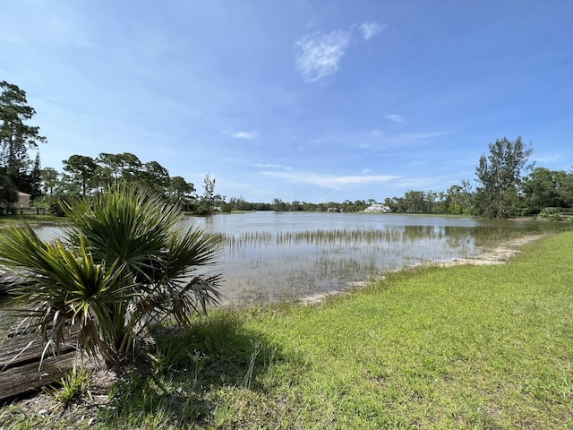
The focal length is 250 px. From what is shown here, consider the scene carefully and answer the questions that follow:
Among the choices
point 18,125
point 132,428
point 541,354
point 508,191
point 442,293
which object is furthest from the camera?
point 508,191

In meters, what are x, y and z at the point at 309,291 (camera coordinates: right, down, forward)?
(0.68, 2.27, 7.39)

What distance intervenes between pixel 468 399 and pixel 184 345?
334 cm

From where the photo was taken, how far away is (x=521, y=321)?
413 cm

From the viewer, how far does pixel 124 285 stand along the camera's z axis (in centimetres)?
283

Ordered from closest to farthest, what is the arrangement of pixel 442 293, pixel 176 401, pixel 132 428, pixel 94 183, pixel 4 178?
1. pixel 132 428
2. pixel 176 401
3. pixel 442 293
4. pixel 4 178
5. pixel 94 183

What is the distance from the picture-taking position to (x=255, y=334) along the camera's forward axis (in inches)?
153

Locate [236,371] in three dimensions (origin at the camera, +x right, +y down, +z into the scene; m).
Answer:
(-0.58, 1.82, 2.91)

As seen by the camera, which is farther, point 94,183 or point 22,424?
point 94,183

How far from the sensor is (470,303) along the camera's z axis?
16.7ft

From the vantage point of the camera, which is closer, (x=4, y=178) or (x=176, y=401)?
(x=176, y=401)

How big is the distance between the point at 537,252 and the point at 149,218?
16480 mm

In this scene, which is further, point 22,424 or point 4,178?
point 4,178

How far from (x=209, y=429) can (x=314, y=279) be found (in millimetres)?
6823

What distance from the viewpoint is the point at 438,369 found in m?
2.84

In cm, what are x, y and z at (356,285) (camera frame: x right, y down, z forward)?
(223, 223, 789)

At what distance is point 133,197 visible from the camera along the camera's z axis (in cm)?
321

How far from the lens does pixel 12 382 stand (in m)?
2.47

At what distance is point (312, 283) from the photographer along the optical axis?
821 centimetres

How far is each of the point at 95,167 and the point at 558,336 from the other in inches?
1861

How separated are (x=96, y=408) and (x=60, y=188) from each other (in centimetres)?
4415

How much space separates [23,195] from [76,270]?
56.3m

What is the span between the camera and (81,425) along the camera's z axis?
6.69 ft
